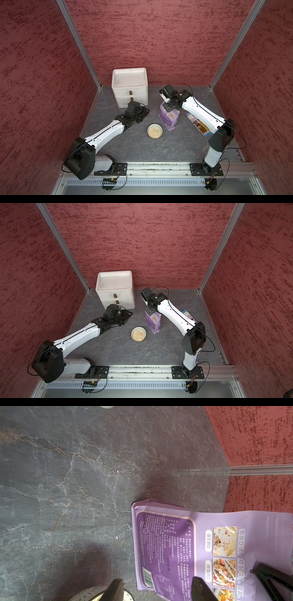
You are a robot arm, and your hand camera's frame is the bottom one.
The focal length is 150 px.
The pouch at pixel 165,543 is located 0.140 meters from the end effector's fingertips.
